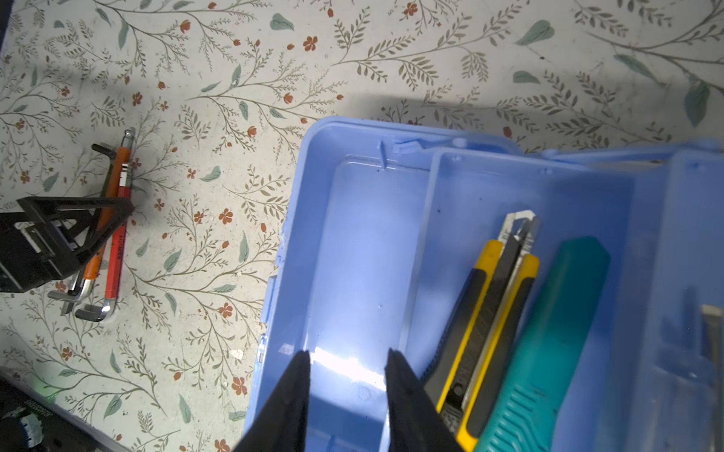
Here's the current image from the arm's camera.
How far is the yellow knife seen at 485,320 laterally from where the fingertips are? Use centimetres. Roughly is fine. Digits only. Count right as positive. 8
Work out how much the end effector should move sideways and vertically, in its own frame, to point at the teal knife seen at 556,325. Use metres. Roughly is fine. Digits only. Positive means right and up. 0.11, -0.02
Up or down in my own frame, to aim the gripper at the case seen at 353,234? down
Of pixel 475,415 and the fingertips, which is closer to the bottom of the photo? pixel 475,415
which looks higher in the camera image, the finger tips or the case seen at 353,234 the case seen at 353,234
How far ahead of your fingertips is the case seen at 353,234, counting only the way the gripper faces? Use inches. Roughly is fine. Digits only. 6
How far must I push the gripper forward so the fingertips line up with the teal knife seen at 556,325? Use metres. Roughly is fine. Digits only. 0.03
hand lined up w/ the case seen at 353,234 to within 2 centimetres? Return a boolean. false
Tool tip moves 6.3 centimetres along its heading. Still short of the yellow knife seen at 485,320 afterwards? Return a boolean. false
